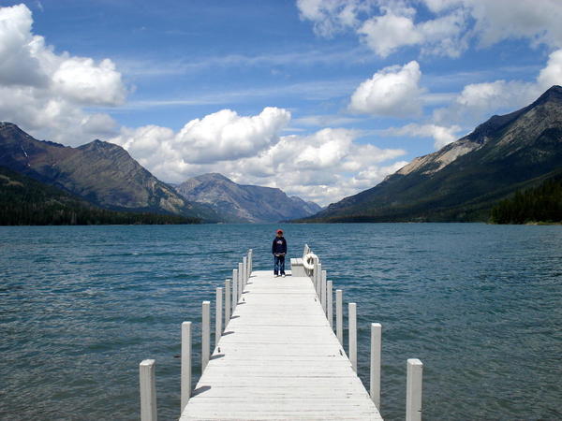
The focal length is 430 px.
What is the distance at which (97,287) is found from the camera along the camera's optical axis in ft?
113

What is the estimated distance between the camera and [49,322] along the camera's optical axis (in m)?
22.2

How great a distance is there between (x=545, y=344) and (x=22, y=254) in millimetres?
69316

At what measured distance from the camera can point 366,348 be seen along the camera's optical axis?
58.7 feet

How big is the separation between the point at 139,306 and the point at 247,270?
7073mm

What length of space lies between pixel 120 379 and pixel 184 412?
22.3 ft

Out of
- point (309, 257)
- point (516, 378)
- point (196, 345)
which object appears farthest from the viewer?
point (309, 257)

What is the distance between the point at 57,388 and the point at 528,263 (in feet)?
160

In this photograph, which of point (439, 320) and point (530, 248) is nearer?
point (439, 320)

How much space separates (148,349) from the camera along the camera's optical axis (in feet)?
57.8

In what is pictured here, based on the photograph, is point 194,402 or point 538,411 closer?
point 194,402

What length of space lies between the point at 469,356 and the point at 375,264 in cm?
3537

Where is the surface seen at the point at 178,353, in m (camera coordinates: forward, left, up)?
(17.05, 4.04, -5.63)

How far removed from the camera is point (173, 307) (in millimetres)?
26094

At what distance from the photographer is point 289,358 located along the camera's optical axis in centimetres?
1223

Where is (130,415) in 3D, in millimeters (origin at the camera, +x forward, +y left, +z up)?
(11859, 4122, -5638)

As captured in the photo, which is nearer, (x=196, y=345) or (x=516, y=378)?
(x=516, y=378)

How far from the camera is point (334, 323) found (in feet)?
76.3

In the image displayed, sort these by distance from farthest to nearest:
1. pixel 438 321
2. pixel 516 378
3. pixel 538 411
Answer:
pixel 438 321 > pixel 516 378 > pixel 538 411

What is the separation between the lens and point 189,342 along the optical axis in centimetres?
1020

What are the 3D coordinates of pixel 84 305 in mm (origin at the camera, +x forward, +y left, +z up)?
(26891, 12201, -5911)

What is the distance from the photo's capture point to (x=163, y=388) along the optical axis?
13578mm

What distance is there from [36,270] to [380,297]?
117 ft
